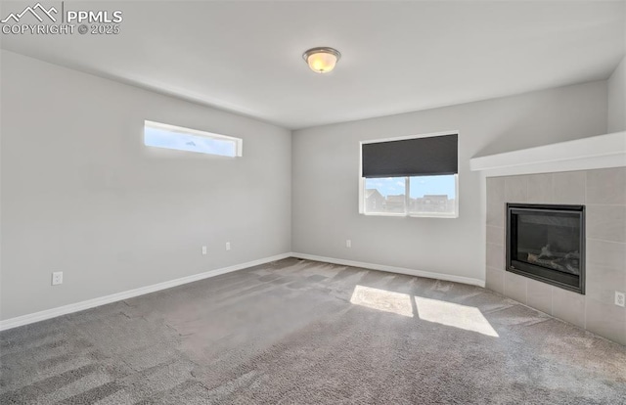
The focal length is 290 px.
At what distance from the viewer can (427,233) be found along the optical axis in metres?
4.51

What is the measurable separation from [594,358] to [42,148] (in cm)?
519

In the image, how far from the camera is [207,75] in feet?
10.7

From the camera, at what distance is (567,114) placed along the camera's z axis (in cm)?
354

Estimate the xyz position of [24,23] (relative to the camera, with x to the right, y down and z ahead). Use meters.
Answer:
(-2.32, -1.44, 2.34)

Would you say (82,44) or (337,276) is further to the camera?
(337,276)

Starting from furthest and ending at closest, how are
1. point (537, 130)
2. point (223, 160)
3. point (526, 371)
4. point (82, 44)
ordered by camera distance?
point (223, 160) > point (537, 130) > point (82, 44) > point (526, 371)

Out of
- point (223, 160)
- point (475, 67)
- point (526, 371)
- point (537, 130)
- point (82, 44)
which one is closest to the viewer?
point (526, 371)

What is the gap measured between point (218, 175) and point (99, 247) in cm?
186

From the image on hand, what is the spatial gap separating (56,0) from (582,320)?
199 inches

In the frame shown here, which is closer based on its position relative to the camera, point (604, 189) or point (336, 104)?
point (604, 189)

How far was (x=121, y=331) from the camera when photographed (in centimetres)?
266

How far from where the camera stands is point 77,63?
116 inches

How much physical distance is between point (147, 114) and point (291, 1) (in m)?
2.61

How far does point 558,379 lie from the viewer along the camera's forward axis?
6.48ft

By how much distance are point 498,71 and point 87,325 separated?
4919 mm

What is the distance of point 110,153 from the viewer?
3373mm

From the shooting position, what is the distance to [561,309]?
291 cm

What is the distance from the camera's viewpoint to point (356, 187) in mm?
5203

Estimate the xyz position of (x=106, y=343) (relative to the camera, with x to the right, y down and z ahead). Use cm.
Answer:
(-173, 118, 243)

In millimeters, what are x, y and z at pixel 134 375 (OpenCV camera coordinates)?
(-1228, 1187, 2002)

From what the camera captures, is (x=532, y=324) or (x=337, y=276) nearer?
(x=532, y=324)

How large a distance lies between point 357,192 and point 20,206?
4328 millimetres
